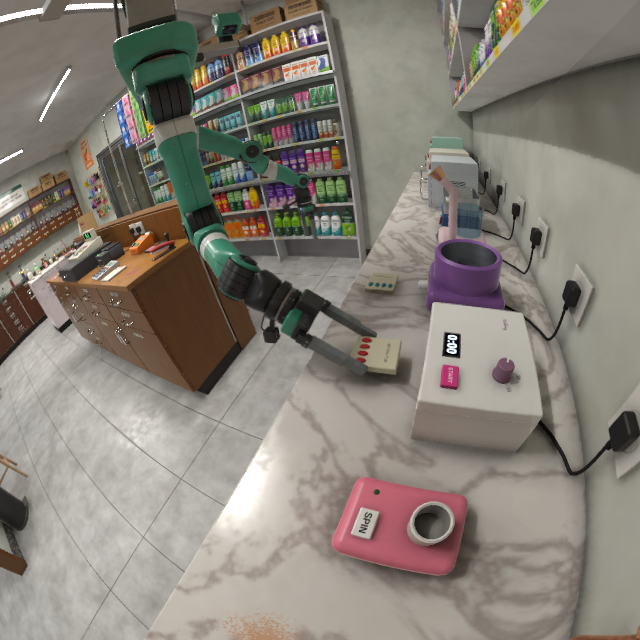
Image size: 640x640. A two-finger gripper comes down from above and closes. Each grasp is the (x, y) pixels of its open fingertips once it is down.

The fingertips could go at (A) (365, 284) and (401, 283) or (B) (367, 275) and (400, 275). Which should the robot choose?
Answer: A

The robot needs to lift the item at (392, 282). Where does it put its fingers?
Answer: [[367, 280], [400, 284]]

